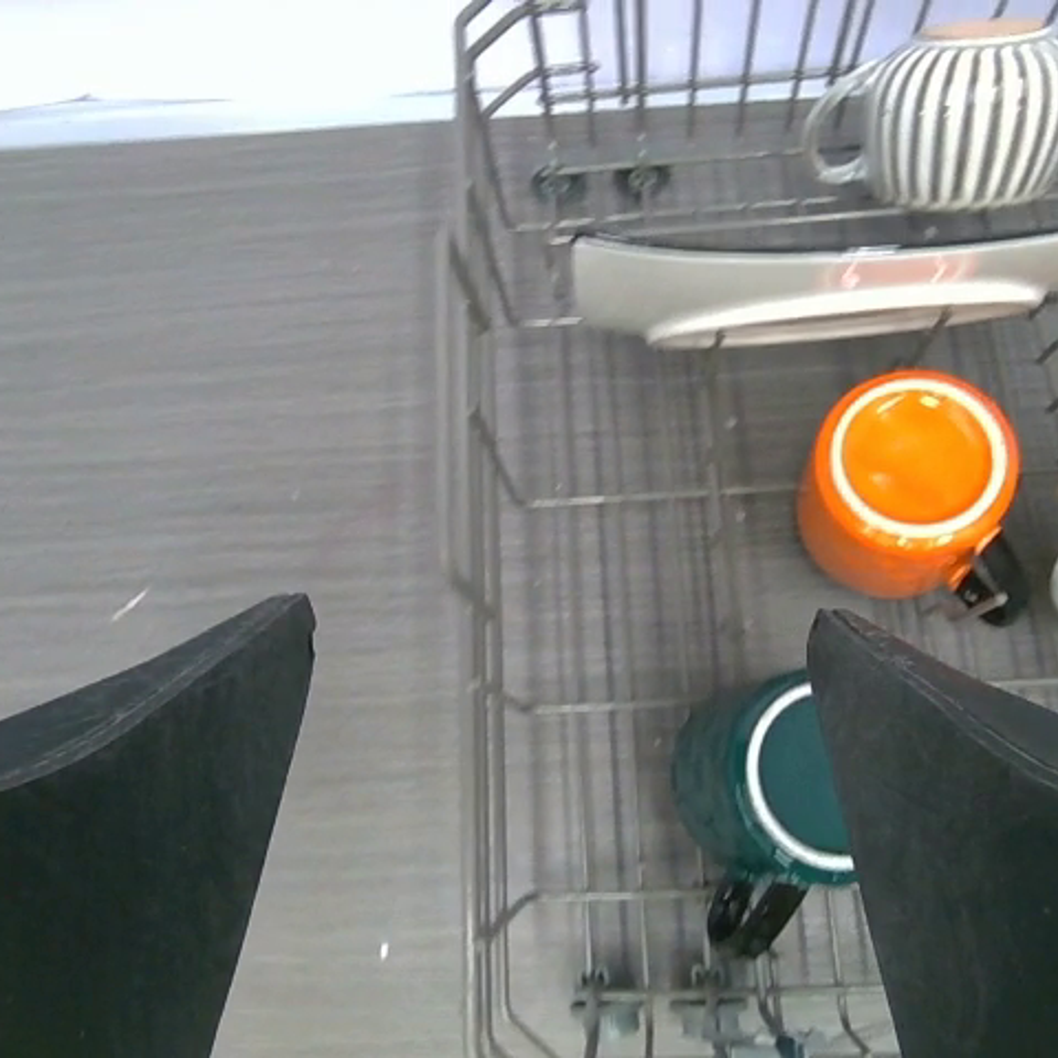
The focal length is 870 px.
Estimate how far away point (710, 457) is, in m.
0.495
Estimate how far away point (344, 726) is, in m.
0.466
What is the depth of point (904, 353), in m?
0.506
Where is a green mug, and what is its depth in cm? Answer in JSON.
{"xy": [752, 776], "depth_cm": 32.2}
